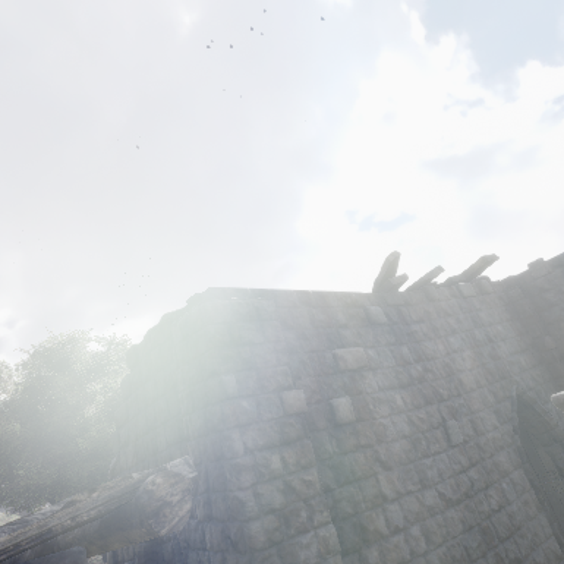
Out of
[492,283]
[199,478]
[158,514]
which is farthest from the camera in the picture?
[492,283]

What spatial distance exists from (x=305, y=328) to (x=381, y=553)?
3.49m

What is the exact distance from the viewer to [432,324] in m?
10.8

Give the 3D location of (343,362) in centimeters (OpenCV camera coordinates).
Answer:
(104, 142, 833)

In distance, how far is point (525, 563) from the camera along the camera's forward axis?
8880 millimetres

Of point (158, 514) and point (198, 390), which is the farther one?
point (198, 390)

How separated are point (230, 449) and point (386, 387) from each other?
12.3ft

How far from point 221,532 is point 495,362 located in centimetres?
792

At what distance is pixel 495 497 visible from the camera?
925 cm

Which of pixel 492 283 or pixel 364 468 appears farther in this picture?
pixel 492 283

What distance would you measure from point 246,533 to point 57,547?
3039 millimetres

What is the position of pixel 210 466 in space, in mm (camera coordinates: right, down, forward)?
(-1006, 2541, 6502)

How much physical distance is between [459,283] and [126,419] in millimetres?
8566

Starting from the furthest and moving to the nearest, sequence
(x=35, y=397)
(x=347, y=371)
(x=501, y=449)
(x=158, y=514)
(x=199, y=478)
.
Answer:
(x=35, y=397)
(x=501, y=449)
(x=347, y=371)
(x=199, y=478)
(x=158, y=514)

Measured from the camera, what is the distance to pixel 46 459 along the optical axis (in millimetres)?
16609

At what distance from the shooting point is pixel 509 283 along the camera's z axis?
1378cm

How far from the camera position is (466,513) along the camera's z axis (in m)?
8.59

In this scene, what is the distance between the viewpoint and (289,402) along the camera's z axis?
6.85 meters

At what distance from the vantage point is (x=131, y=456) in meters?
9.61

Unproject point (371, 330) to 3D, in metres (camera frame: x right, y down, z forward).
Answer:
(1.72, 0.97, 9.40)

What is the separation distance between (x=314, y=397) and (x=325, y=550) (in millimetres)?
2144

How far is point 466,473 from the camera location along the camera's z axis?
9069mm

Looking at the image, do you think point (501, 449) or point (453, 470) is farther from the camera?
point (501, 449)
